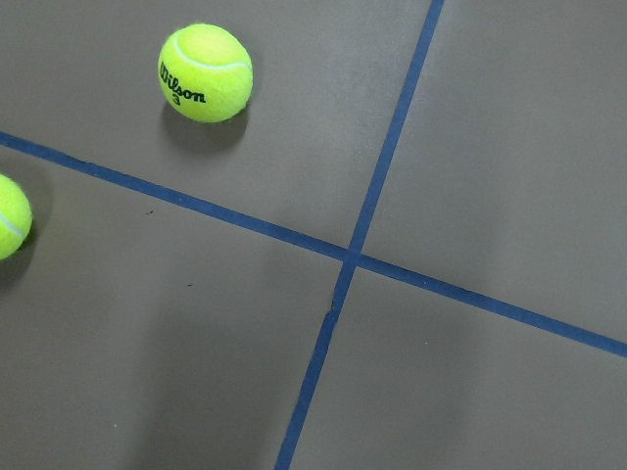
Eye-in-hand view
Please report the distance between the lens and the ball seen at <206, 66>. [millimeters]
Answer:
304 millimeters
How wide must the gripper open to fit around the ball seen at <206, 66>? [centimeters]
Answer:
6.4 centimeters
